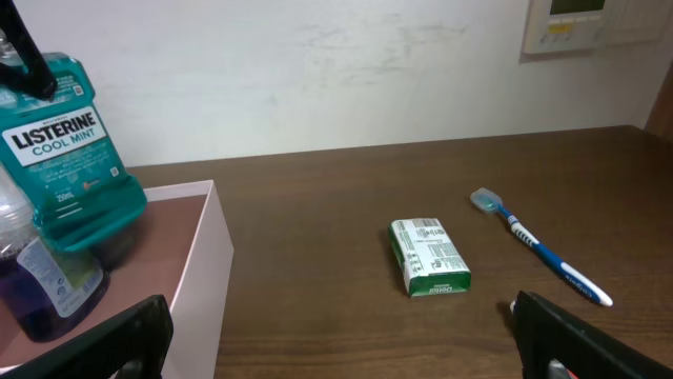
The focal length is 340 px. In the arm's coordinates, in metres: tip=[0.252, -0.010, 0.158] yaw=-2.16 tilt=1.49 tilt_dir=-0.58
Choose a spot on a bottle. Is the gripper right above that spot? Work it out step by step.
Bottle: at (55, 284)
Going straight down, the gripper lands: below the picture
Gap right in the picture ≈ -0.250 m
Gap up in the picture ≈ 0.144 m
Picture right, in the arm's axes = (cos(yaw), sin(yaw)) = (cos(-2.16), sin(-2.16)) = (-0.556, -0.831)
Picture up, in the arm's axes = (-sin(yaw), cos(yaw)) = (0.831, -0.556)
Move = gap right × picture right + gap up × picture up = -0.250 × (-0.556, -0.831) + 0.144 × (0.831, -0.556) = (0.259, 0.128) m
Goal = tip + move = (0.252, -0.010) + (0.259, 0.128) = (0.511, 0.118) m
Length of the move = √(0.259² + 0.128²) = 0.289 m
Lined up (within 0.02 m)? 0.289 ≥ 0.02, so no
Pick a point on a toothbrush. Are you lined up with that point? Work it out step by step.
Toothbrush: at (487, 200)
Going straight down, the gripper lands: below the picture
Gap right in the picture ≈ 0.176 m
Gap up in the picture ≈ 0.297 m
Picture right, in the arm's axes = (cos(yaw), sin(yaw)) = (cos(-2.16), sin(-2.16)) = (-0.556, -0.831)
Picture up, in the arm's axes = (-sin(yaw), cos(yaw)) = (0.831, -0.556)
Move = gap right × picture right + gap up × picture up = 0.176 × (-0.556, -0.831) + 0.297 × (0.831, -0.556) = (0.149, -0.311) m
Goal = tip + move = (0.252, -0.010) + (0.149, -0.311) = (0.401, -0.321) m
Length of the move = √(0.149² + (-0.311)²) = 0.345 m
Lined up (within 0.02 m)? 0.345 ≥ 0.02, so no
